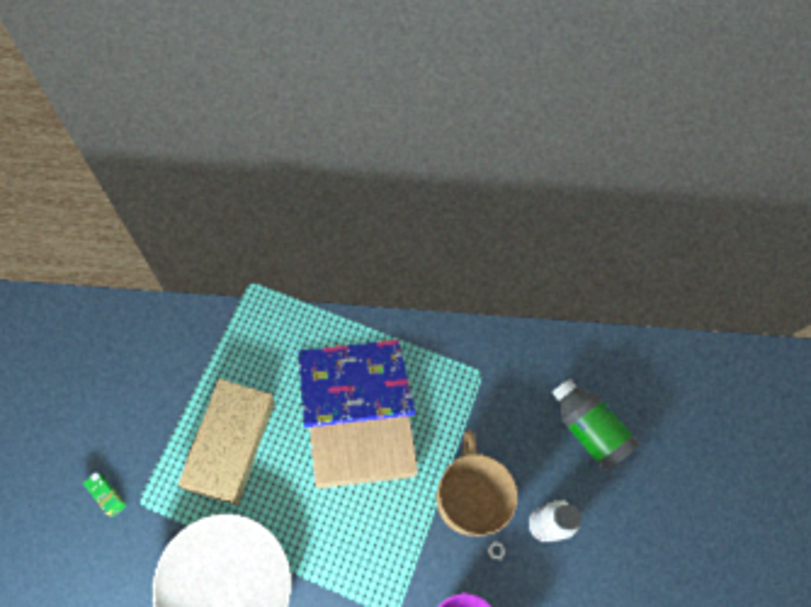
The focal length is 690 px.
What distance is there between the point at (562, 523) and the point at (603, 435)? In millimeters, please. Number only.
145
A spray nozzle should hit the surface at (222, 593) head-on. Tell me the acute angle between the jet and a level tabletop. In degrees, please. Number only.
89
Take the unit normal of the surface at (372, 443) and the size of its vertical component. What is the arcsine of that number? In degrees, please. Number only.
90
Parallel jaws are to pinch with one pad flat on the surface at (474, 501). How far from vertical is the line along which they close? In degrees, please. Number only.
0
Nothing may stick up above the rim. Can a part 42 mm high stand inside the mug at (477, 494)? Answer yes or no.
yes
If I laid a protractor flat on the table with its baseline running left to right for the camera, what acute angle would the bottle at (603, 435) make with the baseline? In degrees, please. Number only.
53
